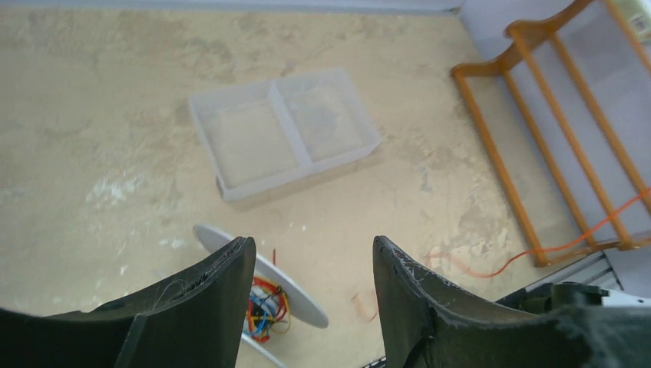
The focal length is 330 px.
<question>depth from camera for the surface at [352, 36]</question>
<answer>75.4 centimeters</answer>
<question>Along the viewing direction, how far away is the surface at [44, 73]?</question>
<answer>50.1 centimeters</answer>
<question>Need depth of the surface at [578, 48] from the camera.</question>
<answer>72.1 centimeters</answer>
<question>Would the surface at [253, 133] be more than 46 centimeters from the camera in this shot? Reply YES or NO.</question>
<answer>YES</answer>
